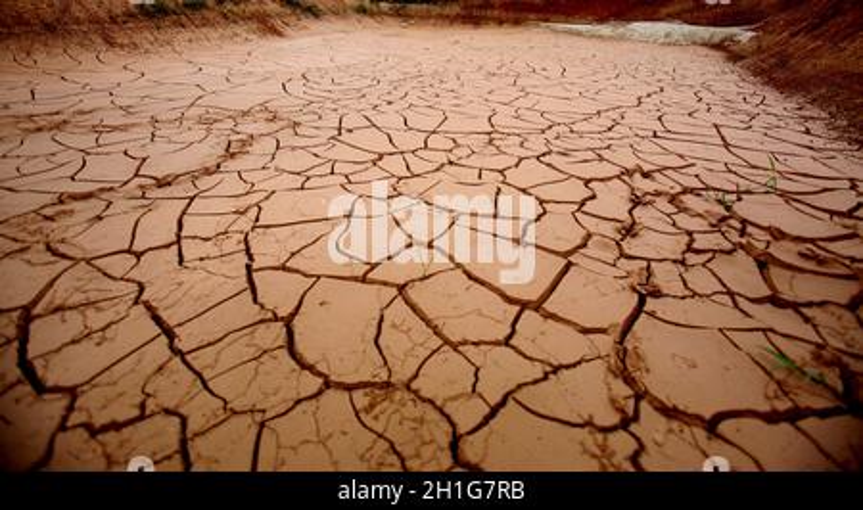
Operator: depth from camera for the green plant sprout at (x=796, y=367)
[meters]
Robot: 0.675 meters.
